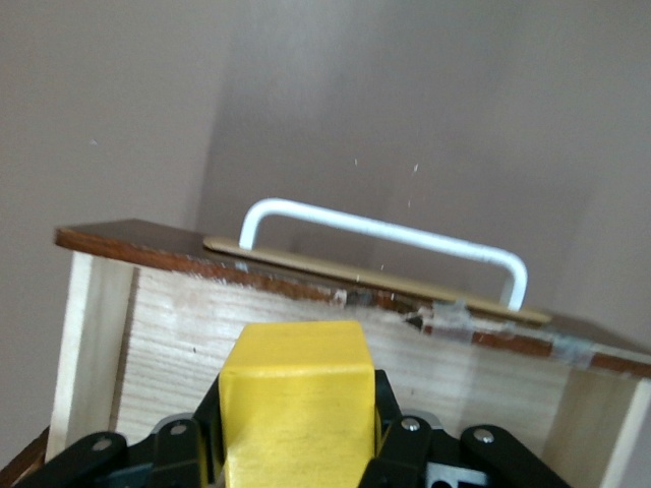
**Question:** How much distance separates the camera from the yellow block @ (295, 402)?
**Answer:** 133 mm.

**Question:** Depth reading at pixel (144, 354)?
**Answer:** 257 mm.

**Question:** Which has the lower depth value, pixel (323, 362) or pixel (493, 79)?
**Answer:** Pixel (323, 362).

**Question:** Estimate how far from the lens pixel (622, 203) is.
**Answer:** 370 mm.

